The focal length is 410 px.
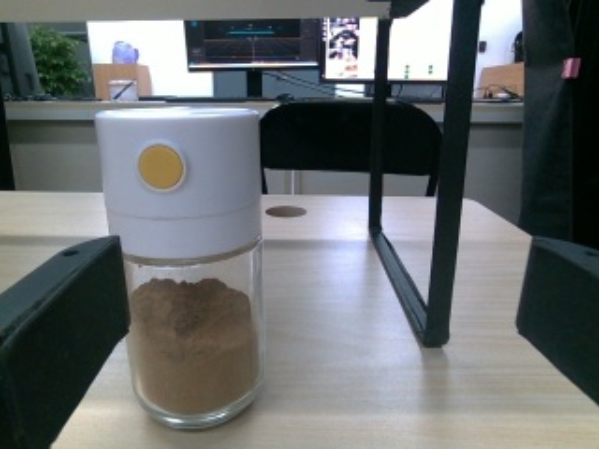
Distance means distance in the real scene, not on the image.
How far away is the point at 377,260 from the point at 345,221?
110 millimetres

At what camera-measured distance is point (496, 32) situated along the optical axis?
13.624ft

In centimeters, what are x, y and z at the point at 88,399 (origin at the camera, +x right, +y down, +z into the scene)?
(-9.8, 8.2, 18.5)

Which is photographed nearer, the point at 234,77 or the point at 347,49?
the point at 347,49

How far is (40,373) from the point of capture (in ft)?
0.193

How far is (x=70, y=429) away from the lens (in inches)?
6.65

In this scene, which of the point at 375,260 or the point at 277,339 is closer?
the point at 277,339

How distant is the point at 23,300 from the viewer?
6.1 centimetres

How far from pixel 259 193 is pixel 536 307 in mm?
99

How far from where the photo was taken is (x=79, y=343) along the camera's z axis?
0.070 metres

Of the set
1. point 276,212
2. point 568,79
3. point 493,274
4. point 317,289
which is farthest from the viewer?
point 568,79

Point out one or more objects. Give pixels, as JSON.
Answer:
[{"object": "glass", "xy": [191, 341]}]

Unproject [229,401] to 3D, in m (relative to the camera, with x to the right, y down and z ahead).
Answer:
(-0.029, 0.073, 0.167)

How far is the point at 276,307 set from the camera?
27.1cm

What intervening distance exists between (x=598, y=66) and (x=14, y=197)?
1409 mm

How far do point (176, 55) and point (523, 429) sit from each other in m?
4.791

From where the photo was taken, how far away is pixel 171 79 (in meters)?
4.405

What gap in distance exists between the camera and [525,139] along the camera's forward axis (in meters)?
1.295
